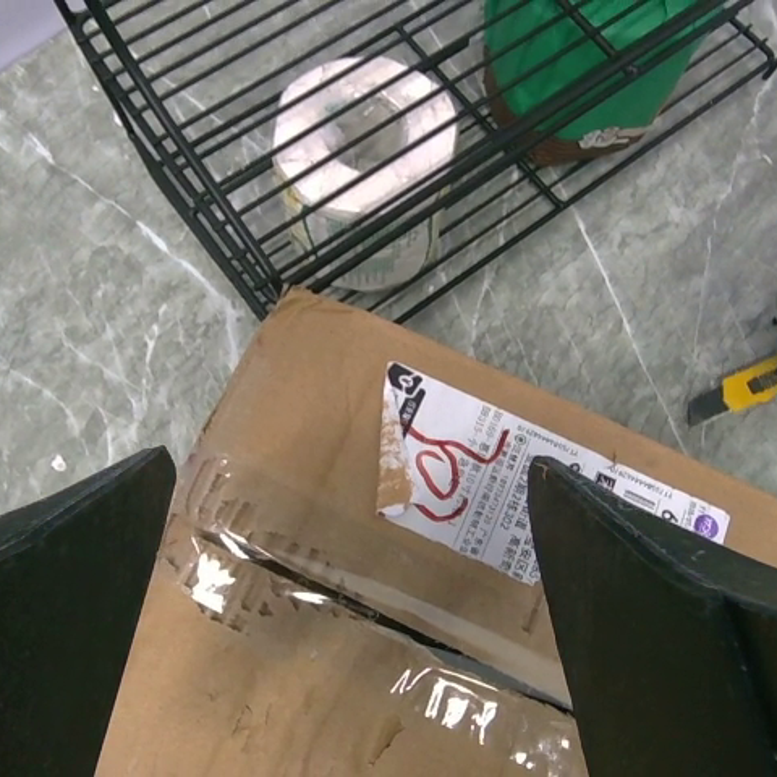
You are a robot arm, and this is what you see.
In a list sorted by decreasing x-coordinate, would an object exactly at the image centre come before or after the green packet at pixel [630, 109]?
After

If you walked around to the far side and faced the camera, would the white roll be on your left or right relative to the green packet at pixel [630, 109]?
Right

